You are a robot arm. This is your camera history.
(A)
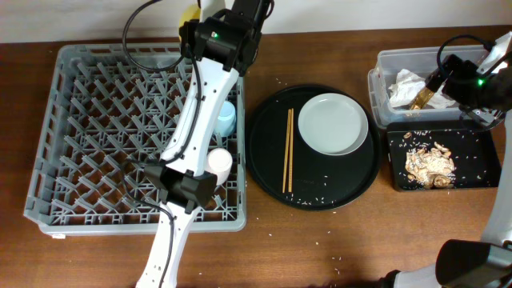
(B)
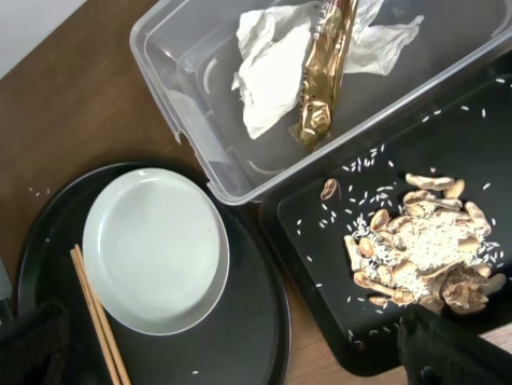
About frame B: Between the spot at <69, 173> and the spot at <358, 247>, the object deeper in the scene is the spot at <69, 173>.
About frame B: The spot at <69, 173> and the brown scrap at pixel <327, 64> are 34 centimeters apart.
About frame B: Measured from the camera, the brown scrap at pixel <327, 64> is 33 centimeters away.
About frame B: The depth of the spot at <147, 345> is 41 centimeters.
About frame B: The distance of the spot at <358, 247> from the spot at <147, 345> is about 27 centimeters.
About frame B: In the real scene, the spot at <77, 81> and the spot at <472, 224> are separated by 47 centimeters, point to point.
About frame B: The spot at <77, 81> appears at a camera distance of 44 centimeters.
